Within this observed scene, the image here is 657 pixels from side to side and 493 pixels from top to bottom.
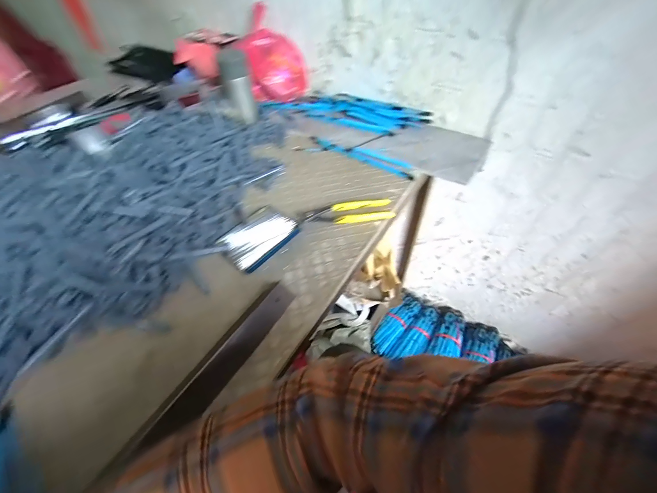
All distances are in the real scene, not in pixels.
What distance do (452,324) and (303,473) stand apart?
3.390 ft

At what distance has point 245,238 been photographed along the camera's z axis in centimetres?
49.5

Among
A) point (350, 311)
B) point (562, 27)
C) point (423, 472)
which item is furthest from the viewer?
point (350, 311)

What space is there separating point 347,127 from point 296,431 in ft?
2.50

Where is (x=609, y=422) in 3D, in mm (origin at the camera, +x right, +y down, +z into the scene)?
(117, 73, 119)

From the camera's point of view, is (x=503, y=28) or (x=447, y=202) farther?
(x=447, y=202)

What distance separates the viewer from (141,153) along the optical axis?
56.4 centimetres

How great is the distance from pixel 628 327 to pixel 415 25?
97.5 cm

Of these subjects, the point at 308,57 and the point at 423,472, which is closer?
the point at 423,472

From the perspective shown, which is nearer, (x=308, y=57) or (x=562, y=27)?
(x=562, y=27)

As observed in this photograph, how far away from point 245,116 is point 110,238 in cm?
45.1

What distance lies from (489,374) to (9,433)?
0.49m

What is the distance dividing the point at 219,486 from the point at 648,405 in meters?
0.24

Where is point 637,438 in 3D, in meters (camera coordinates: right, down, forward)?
(0.119, 0.074, 0.110)

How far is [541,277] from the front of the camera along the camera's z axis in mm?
844

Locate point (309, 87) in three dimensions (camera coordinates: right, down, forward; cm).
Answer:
(-5.6, -47.3, 85.0)

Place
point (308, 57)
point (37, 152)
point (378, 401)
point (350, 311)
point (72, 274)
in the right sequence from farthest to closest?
point (350, 311)
point (308, 57)
point (37, 152)
point (72, 274)
point (378, 401)

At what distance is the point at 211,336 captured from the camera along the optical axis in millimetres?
404

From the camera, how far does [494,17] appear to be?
53.6 centimetres

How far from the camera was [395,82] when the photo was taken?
71.5 centimetres

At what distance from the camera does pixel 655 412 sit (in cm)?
11.3

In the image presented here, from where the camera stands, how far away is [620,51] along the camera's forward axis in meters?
0.53

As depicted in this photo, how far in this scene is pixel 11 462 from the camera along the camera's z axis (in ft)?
0.97
